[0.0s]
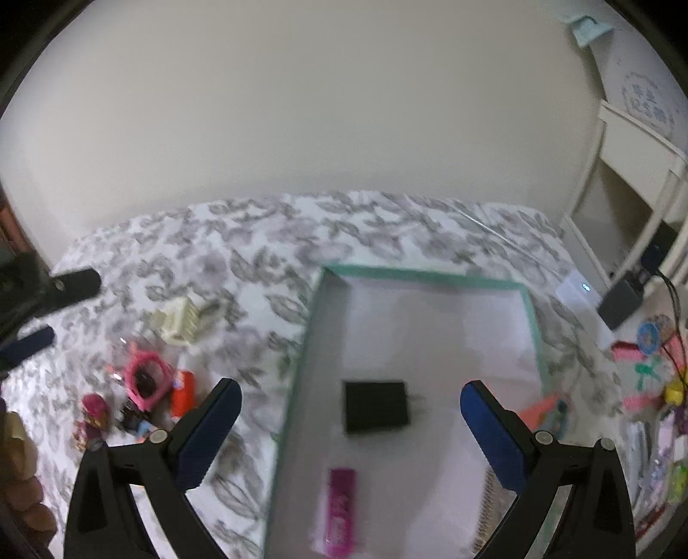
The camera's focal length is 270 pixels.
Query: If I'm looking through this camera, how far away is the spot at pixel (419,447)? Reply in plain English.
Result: Somewhere near 19.0cm.
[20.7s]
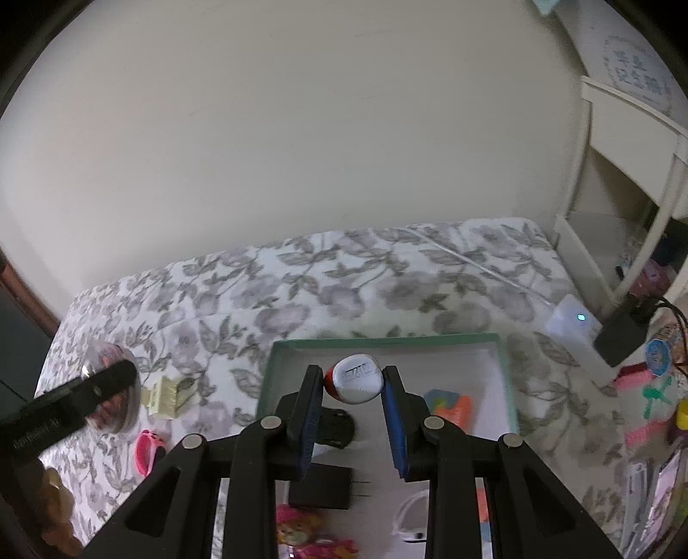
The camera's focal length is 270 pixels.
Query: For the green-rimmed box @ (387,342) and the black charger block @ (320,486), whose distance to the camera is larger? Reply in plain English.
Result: My answer is the green-rimmed box.
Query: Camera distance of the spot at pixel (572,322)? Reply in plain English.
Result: 21.4cm, roughly.
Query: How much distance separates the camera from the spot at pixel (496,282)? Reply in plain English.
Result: About 29.8cm from the camera.
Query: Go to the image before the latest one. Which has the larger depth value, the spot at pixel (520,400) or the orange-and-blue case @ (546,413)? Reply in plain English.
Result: The farther one is the spot at pixel (520,400).
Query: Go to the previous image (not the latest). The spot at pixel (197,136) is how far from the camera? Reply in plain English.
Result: I'd say 35.2cm.
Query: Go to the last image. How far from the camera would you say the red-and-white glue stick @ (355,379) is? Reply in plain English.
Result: Estimated at 11.2cm.
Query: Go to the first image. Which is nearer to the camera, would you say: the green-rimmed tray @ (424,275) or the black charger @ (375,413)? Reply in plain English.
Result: The black charger.
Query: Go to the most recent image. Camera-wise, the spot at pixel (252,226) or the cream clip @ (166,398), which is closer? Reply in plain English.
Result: The cream clip @ (166,398), it seems.
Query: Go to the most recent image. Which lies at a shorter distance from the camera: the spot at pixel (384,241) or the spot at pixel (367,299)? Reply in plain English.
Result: That would be the spot at pixel (367,299).
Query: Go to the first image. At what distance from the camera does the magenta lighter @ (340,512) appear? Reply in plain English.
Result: I'd estimate 15.2cm.
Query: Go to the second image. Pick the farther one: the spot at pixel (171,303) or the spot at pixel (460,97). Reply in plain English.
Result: The farther one is the spot at pixel (171,303).
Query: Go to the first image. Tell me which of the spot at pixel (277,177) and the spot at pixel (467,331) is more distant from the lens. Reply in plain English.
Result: The spot at pixel (277,177).
